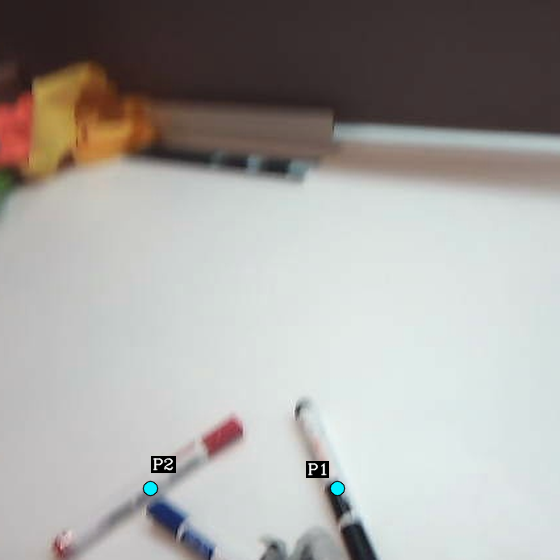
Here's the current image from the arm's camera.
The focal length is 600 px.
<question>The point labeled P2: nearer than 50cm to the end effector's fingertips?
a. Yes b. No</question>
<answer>a</answer>
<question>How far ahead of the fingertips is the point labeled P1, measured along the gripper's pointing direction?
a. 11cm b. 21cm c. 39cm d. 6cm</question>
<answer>b</answer>
